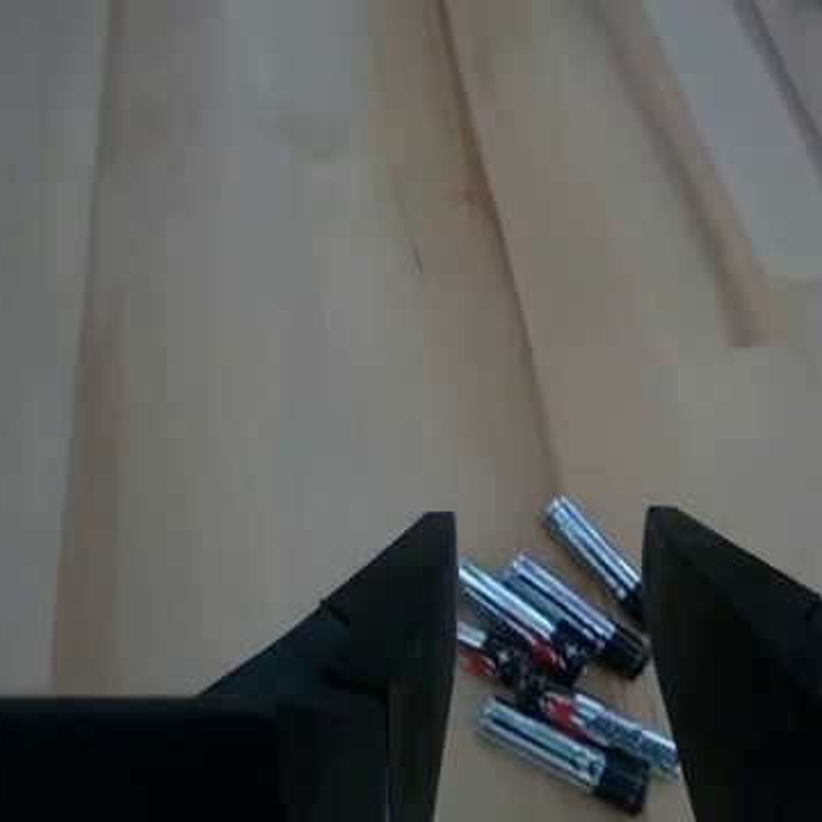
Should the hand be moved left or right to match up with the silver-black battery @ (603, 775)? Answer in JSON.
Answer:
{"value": "right"}
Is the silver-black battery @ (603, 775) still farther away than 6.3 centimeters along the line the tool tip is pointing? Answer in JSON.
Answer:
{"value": false}
